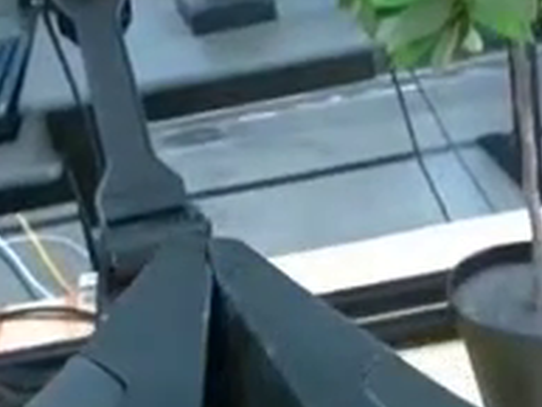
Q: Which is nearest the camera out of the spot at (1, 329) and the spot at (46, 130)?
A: spot at (1, 329)
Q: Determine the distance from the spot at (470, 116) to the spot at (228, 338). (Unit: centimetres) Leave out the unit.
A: 338.4
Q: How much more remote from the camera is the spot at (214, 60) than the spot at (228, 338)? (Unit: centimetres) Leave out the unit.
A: 97.3
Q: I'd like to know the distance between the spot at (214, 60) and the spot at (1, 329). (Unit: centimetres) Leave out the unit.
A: 41.5
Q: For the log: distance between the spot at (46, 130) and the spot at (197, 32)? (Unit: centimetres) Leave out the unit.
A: 24.2
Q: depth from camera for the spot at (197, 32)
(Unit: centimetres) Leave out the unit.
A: 115.7
